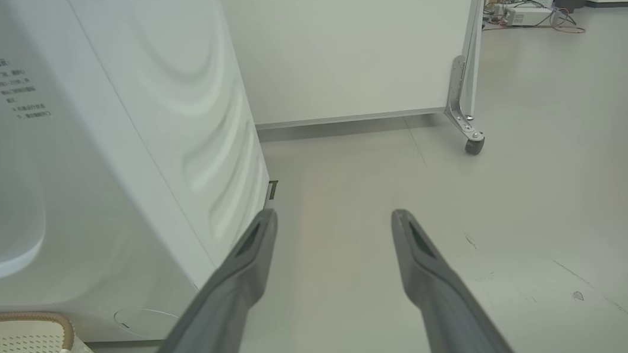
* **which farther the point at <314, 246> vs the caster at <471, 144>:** The caster at <471, 144>.
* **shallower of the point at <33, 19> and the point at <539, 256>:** The point at <33, 19>.
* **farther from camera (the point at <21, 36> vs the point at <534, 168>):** The point at <534, 168>.
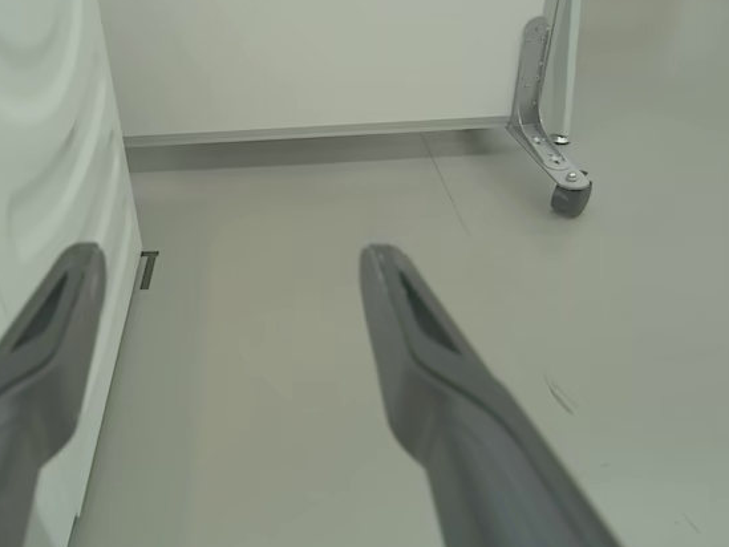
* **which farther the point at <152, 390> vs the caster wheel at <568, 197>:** The caster wheel at <568, 197>.
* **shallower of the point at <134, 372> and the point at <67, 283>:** The point at <67, 283>.
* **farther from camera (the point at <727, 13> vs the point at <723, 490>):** The point at <727, 13>.
